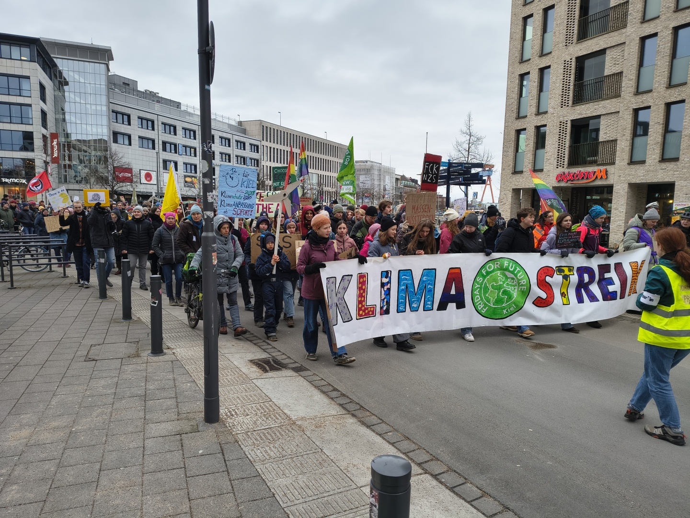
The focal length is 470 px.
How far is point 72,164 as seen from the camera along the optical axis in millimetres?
63625

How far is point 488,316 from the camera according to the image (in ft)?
25.0

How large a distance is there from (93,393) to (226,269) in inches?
116

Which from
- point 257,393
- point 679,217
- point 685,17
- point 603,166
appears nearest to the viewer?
point 257,393

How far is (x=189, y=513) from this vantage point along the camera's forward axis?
9.98ft

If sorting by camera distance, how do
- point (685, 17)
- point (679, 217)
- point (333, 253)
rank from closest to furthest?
point (333, 253)
point (679, 217)
point (685, 17)

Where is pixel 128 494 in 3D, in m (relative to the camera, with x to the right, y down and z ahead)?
(-1.48, 1.61, 3.24)

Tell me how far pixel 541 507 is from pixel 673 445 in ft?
5.88

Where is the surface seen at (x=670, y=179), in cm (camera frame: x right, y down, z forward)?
(1452, -356, 2112)

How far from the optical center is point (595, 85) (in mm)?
24594

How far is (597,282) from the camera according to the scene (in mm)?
8211

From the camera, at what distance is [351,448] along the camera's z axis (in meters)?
3.97

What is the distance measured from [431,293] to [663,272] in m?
3.47

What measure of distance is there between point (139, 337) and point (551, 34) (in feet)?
91.8

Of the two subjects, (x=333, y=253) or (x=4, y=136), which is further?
(x=4, y=136)

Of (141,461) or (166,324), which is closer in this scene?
(141,461)

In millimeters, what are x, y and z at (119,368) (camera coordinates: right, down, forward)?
(-2754, 1332, 5785)

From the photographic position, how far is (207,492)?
3.27 meters

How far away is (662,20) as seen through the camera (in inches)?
831

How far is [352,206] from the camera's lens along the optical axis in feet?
54.1

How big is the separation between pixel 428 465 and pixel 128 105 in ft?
247

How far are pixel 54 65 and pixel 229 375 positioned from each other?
7229 centimetres

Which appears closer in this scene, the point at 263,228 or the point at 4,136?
the point at 263,228
